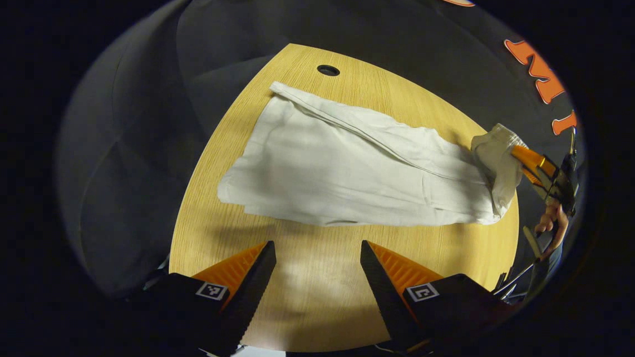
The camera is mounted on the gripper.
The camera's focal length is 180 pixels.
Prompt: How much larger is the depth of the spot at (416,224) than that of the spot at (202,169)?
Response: about 2.7 cm

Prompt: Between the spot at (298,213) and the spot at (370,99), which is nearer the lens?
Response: the spot at (298,213)

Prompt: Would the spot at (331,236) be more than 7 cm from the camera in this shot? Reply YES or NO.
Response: YES

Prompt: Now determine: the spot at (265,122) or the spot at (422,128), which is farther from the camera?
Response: the spot at (422,128)

